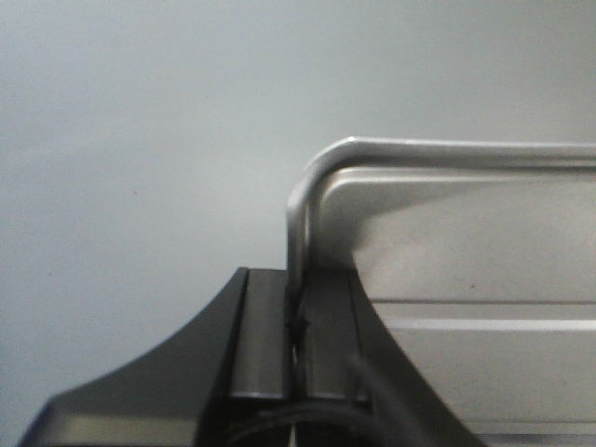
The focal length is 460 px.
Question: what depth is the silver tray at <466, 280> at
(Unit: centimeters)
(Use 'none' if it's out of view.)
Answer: 12 centimeters

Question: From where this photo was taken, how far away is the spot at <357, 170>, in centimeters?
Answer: 11 centimeters

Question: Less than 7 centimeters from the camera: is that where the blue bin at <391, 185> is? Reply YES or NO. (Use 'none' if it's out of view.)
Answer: none

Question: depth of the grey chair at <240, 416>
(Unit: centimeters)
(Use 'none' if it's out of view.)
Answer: none

